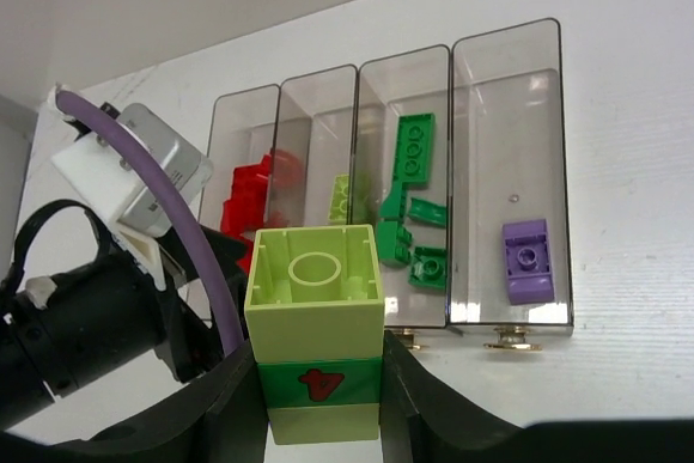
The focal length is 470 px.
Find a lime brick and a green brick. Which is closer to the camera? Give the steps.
Lime brick: at (330, 424), depth ≈ 13.7 cm
Green brick: at (314, 304), depth ≈ 10.9 cm
Compare the depths: 10.9 < 13.7
Closer: green brick
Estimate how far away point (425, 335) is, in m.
0.374
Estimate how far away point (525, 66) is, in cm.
40.0
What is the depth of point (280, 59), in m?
0.522
